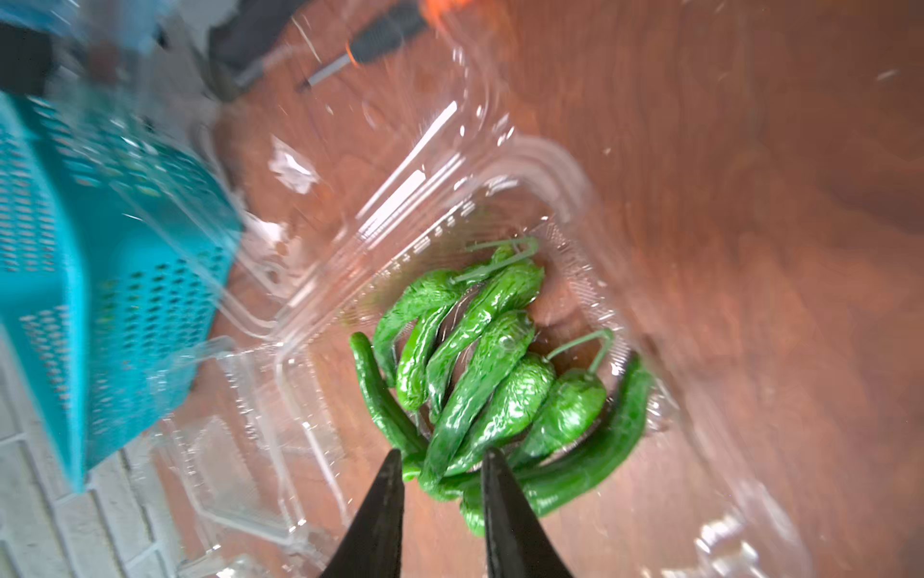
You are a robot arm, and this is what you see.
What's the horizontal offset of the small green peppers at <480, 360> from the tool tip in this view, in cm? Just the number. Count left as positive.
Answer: -1.1
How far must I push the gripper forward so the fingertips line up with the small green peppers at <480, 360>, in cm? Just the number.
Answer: 4.9
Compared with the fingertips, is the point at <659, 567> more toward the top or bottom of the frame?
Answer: bottom
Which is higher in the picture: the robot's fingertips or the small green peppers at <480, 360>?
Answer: the small green peppers at <480, 360>
